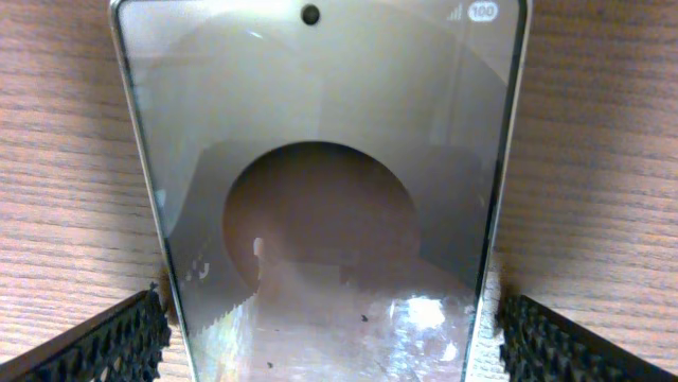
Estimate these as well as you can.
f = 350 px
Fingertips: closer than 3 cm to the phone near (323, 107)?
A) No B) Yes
A) No
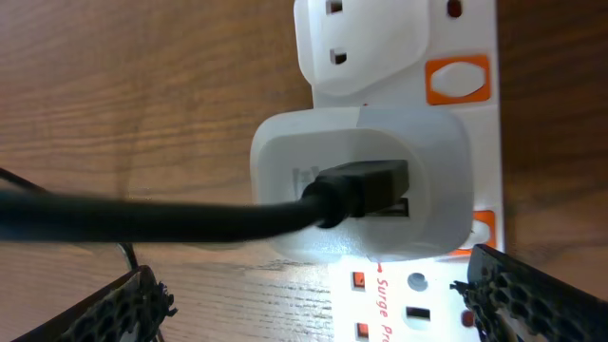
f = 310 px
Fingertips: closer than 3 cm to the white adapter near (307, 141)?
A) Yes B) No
B) No
